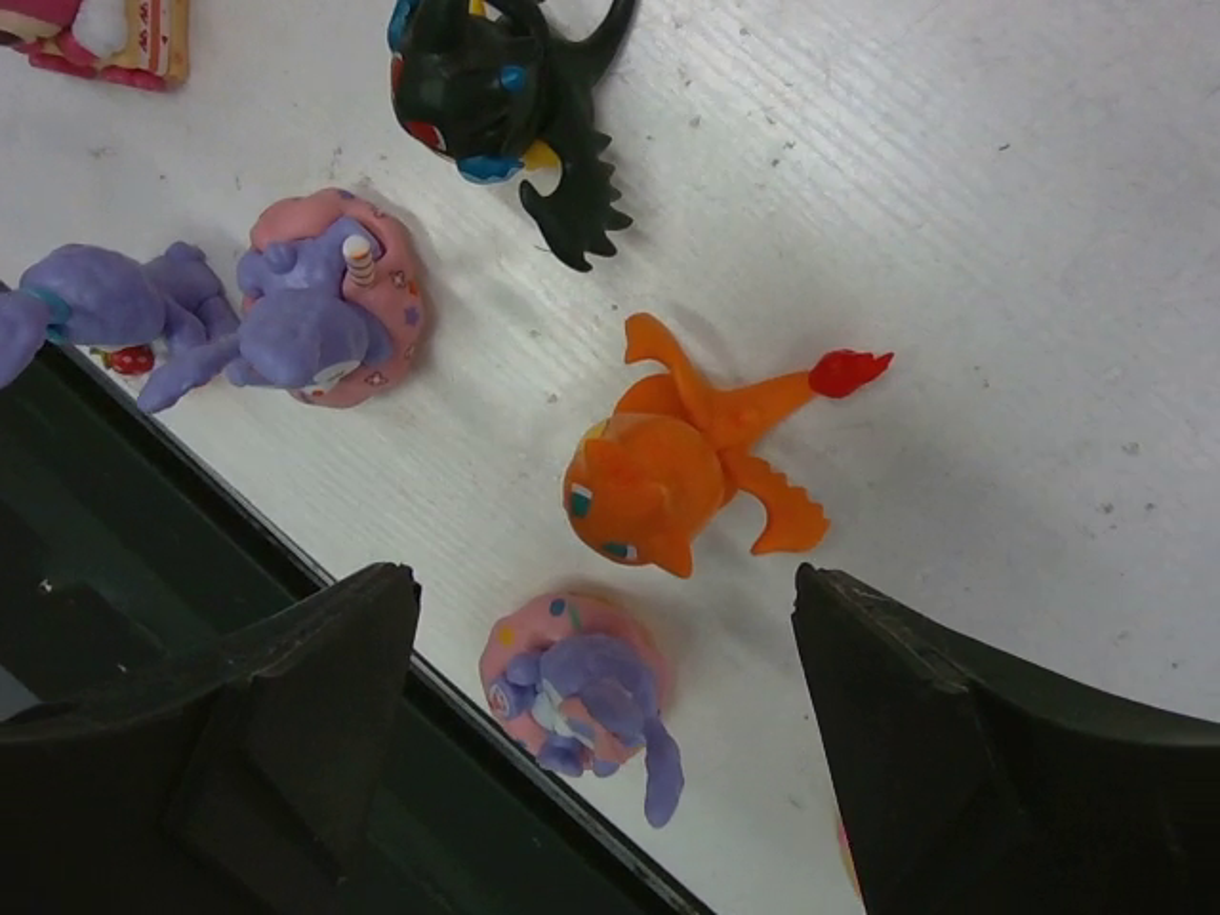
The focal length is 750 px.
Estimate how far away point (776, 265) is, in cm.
20.9
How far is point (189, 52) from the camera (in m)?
0.23
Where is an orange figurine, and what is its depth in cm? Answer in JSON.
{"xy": [654, 471], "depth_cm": 17.7}
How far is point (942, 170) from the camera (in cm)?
19.4
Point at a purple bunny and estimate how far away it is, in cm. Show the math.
Pixel: (86, 296)
Edges: (98, 249), (117, 348)
Apparent span = sqrt((117 - 98)^2 + (348 - 249)^2) = 101 px
Real span ≈ 2.8 cm
Depth = focal length * real span / apparent span = 750 * 2.8 / 101 = 20.8 cm
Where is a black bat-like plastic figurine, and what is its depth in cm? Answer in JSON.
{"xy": [492, 90], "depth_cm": 15.8}
